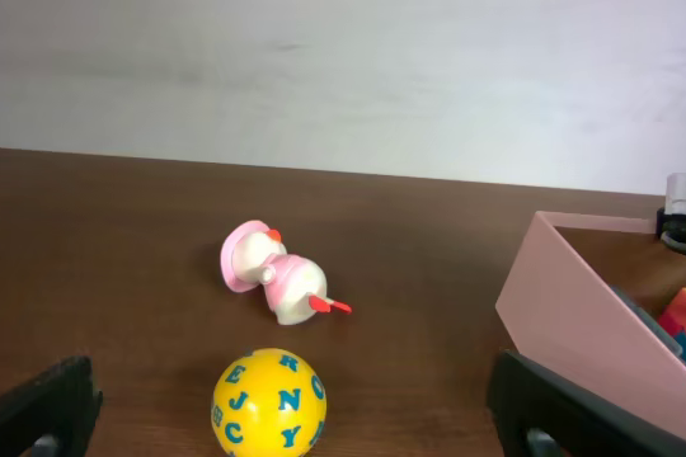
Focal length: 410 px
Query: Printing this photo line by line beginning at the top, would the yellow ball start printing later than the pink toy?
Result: Yes
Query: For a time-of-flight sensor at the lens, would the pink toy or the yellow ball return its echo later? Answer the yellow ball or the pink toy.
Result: The pink toy
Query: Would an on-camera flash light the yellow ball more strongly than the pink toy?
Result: Yes
